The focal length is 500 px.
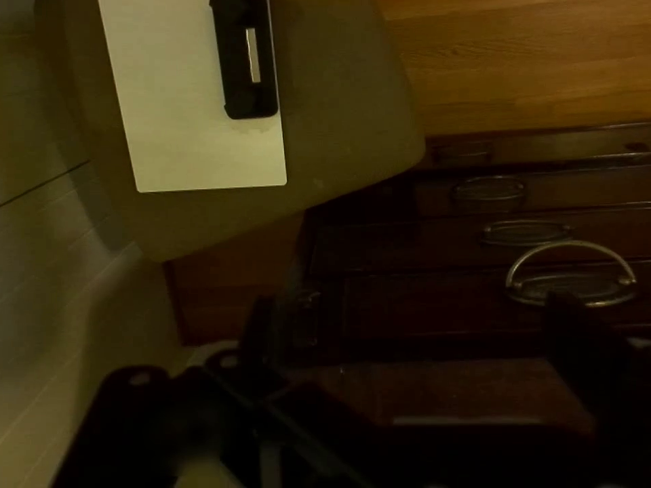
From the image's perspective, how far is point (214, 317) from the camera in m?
1.289

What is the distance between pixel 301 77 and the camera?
590mm

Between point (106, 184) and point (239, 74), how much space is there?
24.2cm

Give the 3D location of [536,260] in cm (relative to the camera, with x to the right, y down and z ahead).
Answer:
(20.0, 1.6, 47.4)

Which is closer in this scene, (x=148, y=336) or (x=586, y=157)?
(x=586, y=157)

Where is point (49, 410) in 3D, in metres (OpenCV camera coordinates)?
(-0.433, 0.262, 0.775)

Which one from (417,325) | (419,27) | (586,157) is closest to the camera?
(417,325)

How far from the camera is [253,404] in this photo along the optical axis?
96 millimetres

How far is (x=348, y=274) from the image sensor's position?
0.479 metres

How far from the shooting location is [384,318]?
0.400m

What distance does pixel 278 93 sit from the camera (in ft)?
1.957

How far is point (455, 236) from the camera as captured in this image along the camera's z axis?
54.7 cm

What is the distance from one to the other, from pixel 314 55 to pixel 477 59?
0.570 metres

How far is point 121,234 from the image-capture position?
102.8 centimetres

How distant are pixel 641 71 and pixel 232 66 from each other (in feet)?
2.854

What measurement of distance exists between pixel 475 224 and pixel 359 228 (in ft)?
0.439

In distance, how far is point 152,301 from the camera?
1157mm

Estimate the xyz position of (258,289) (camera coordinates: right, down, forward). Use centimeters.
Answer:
(-16.8, 11.4, 124.9)

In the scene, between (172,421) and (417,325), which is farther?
(417,325)

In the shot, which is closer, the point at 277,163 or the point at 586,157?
the point at 277,163

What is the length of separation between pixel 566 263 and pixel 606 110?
74.5cm

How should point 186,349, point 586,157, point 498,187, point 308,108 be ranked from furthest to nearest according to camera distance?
1. point 186,349
2. point 586,157
3. point 498,187
4. point 308,108

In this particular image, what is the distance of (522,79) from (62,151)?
0.892 meters
